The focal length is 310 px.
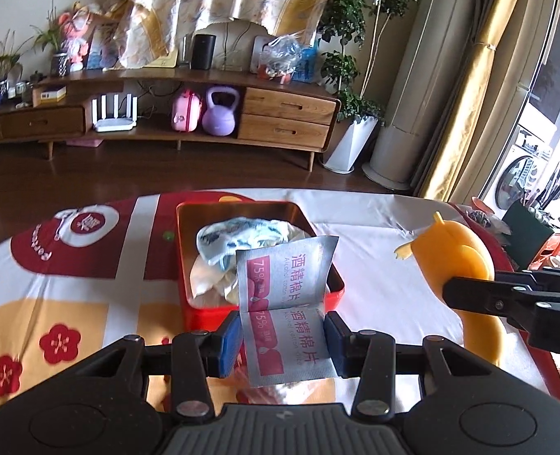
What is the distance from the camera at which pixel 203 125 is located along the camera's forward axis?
152.2 cm

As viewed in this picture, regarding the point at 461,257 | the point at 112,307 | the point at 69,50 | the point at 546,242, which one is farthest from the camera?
the point at 69,50

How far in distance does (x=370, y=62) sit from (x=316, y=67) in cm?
32.6

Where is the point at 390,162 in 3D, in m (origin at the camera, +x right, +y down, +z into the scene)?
(0.685, -0.407, 1.806)

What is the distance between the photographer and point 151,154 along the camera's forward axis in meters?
1.585

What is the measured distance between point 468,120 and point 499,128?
0.761ft

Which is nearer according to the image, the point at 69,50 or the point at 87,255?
the point at 87,255

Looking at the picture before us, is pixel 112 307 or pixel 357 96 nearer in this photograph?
pixel 112 307

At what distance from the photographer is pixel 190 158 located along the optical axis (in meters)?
1.629

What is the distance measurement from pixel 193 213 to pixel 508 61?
5.953 feet

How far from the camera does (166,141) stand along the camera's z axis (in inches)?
67.87

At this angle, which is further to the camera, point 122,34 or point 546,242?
point 122,34

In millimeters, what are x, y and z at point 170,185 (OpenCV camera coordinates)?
(-526, -205, 1408)

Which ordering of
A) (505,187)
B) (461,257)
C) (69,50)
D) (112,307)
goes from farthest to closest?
(505,187)
(69,50)
(112,307)
(461,257)

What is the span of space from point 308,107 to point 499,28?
1209 millimetres

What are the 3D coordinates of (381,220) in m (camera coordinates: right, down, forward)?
(0.201, -0.014, 0.592)

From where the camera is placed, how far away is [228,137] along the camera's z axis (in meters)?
1.557

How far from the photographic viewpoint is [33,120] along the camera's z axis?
3.779 feet

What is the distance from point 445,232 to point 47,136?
1784 mm

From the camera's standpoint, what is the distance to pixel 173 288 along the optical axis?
0.358m

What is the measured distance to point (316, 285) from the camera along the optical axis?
150 mm

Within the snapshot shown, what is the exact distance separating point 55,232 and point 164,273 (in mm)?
200

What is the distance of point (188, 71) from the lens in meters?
1.428
